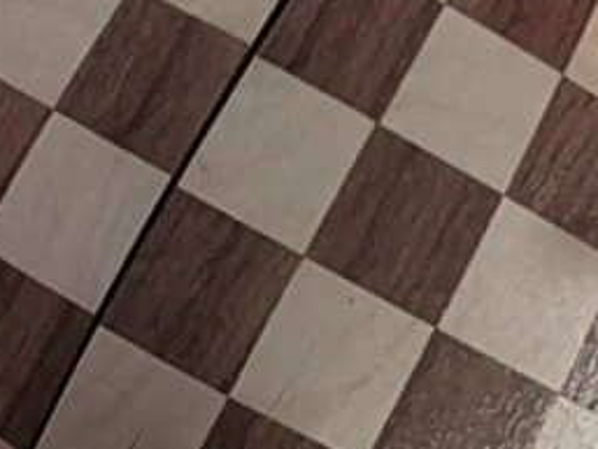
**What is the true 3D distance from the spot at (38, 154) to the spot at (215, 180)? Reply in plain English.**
Approximately 1.4 inches.

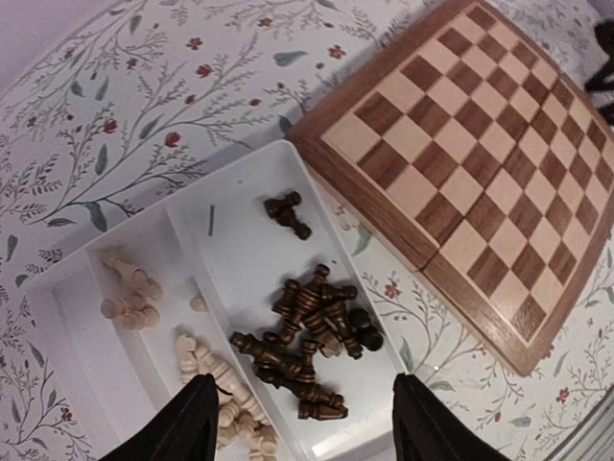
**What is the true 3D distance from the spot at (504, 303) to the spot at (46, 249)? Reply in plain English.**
Approximately 16.3 inches.

